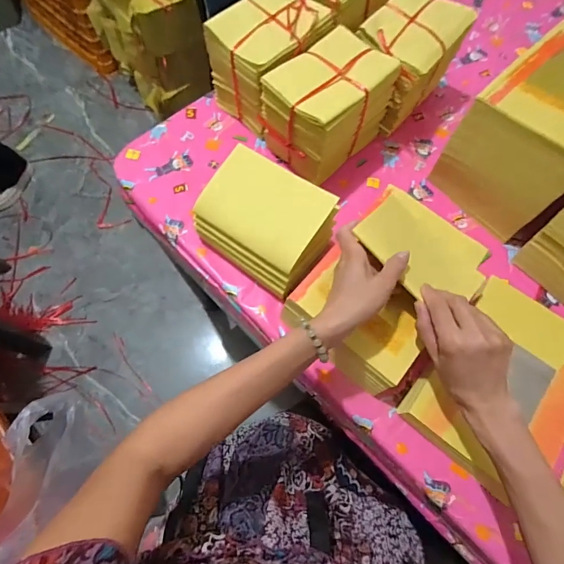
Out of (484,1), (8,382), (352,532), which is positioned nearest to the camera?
(352,532)

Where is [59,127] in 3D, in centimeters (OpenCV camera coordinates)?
(-94.2, -65.3, 152.0)

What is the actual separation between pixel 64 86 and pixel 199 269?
1536 mm

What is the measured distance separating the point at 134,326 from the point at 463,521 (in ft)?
3.650

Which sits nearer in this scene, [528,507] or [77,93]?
[528,507]

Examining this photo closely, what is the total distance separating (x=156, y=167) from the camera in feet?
1.924

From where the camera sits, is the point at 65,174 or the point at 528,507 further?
the point at 65,174

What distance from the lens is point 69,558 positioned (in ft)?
0.672

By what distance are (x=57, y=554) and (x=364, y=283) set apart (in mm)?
312

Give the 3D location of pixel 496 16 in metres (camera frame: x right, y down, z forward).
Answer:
(0.457, -0.566, 0.767)

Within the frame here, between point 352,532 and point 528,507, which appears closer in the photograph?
point 528,507

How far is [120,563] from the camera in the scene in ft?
0.729

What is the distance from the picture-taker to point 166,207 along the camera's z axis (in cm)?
56.6

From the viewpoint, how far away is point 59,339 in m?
1.199

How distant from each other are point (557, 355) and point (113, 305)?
1232 millimetres

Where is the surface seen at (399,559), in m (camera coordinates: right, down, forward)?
(0.168, 0.398, 0.515)

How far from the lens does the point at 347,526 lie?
1.709ft

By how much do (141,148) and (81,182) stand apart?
100.8 centimetres

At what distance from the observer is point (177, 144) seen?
0.603 metres

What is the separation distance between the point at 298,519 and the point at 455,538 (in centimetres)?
19.5

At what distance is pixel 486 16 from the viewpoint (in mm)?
765

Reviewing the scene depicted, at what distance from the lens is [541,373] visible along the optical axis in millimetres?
448

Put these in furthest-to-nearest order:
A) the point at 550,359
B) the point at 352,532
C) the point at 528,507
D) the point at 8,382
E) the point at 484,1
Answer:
the point at 8,382
the point at 484,1
the point at 352,532
the point at 550,359
the point at 528,507
